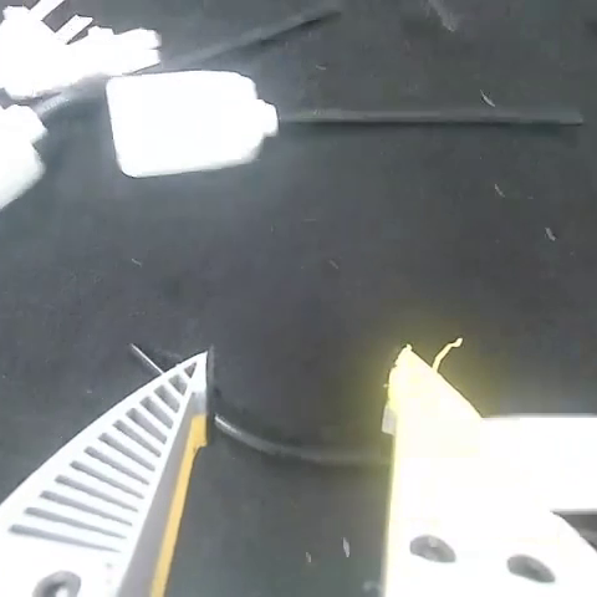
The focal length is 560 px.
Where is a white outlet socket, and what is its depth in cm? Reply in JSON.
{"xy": [188, 121], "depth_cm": 20.3}
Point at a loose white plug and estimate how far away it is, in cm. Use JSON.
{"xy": [59, 51], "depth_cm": 20.7}
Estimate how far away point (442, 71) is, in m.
0.24
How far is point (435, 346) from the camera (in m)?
0.22
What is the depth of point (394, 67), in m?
0.24
